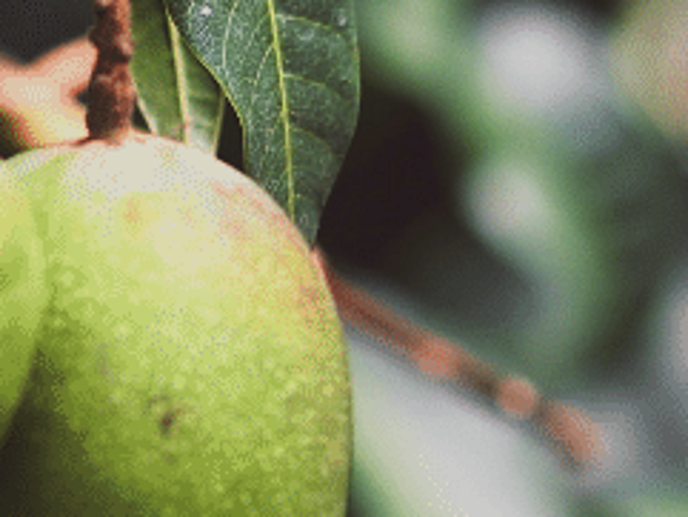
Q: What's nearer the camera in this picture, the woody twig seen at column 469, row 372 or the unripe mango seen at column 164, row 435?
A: The unripe mango is in front.
